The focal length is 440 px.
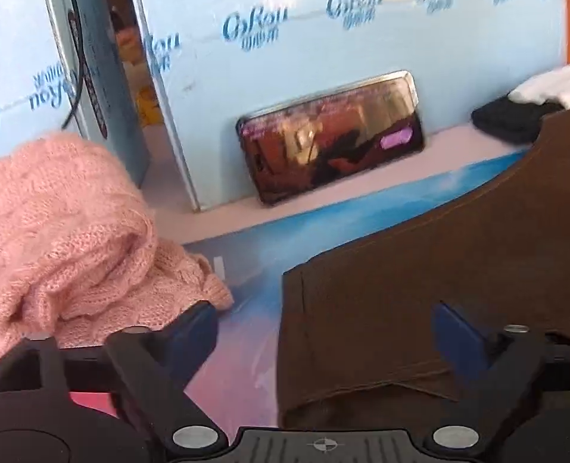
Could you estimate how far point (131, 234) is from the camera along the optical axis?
226mm

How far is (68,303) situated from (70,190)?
0.208 feet

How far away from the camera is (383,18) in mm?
347

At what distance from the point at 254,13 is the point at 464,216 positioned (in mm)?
217

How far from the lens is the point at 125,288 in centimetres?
23.8

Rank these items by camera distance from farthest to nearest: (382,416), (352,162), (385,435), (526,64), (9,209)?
(526,64), (352,162), (9,209), (382,416), (385,435)

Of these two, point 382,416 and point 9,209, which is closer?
point 382,416

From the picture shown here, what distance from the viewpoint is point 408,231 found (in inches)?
9.83

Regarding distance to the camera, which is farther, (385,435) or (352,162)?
(352,162)

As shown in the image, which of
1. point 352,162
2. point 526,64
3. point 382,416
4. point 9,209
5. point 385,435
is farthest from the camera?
point 526,64

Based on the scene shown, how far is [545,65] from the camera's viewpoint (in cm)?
43.3

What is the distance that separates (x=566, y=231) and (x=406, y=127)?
195 millimetres

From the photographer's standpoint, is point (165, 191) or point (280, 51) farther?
point (165, 191)

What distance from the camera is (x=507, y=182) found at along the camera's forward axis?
26.2cm

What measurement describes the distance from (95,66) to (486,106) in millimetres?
386

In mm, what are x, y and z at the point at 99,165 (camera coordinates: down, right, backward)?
(-37, -108, -241)

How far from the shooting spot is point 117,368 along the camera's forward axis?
0.09m

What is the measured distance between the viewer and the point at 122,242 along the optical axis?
0.23 m

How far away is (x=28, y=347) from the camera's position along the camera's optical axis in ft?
0.29

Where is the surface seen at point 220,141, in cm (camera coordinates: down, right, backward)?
(-7.2, -5.3, -35.2)

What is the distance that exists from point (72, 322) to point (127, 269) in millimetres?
48

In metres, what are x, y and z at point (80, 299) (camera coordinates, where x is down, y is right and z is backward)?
(0.040, -0.117, -0.233)

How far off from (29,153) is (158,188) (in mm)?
209
